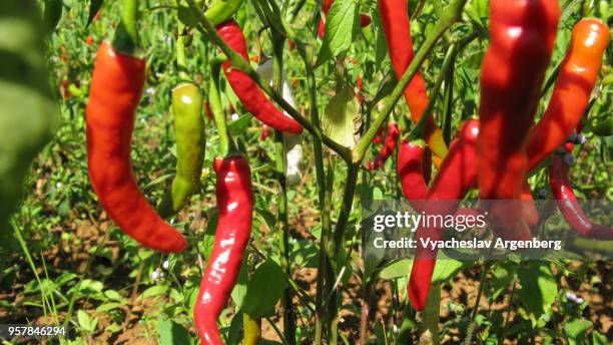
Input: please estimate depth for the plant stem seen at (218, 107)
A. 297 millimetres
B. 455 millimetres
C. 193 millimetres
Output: B. 455 millimetres
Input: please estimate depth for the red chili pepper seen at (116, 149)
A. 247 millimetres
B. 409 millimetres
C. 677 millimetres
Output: B. 409 millimetres
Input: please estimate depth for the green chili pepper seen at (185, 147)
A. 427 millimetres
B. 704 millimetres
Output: A. 427 millimetres
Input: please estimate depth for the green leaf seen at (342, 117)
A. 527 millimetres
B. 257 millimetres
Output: A. 527 millimetres
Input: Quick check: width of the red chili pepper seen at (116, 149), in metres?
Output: 0.019 metres.
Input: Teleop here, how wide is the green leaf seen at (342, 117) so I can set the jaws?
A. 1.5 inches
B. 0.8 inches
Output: B. 0.8 inches
